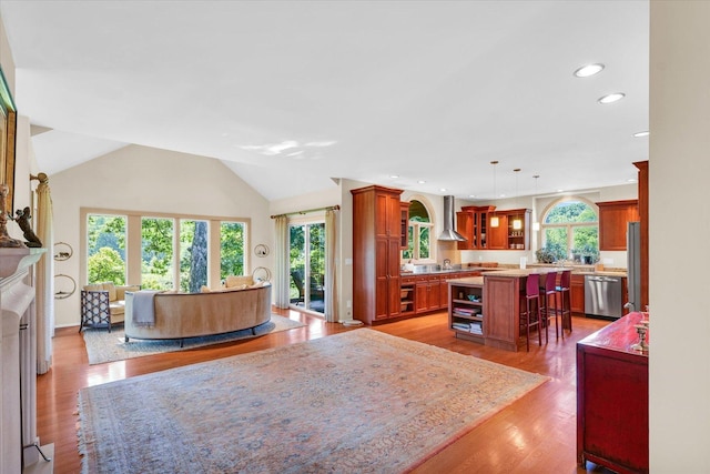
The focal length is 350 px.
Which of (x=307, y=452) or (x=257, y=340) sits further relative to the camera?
(x=257, y=340)

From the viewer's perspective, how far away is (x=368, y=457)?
229 cm

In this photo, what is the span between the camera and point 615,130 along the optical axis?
3725mm

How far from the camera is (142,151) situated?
6887mm

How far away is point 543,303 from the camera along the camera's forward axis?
562 centimetres

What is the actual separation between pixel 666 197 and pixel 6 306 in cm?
249

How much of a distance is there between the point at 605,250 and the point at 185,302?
7776 mm

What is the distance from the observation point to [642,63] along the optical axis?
7.67 ft

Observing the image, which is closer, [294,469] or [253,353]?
[294,469]

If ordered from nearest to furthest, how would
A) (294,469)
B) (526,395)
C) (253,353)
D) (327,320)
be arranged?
(294,469), (526,395), (253,353), (327,320)

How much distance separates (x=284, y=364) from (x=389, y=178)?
150 inches

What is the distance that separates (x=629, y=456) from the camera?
2.05 meters

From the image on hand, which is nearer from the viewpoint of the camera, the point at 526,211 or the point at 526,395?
the point at 526,395

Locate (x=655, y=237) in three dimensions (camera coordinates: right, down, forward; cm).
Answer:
(98, 0, 113)

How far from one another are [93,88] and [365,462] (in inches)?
134

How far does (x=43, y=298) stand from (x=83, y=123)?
2078mm

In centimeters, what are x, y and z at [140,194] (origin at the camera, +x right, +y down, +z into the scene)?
(-428, -84, 693)

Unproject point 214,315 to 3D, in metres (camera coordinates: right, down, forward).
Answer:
(-2.08, 1.17, 5.15)

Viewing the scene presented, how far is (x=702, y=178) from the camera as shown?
3.41ft

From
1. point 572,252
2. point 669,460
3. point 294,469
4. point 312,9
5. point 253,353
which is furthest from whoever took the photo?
point 572,252

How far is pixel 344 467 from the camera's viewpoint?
7.23ft

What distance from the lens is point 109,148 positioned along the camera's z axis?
611cm

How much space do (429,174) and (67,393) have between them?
5585 mm
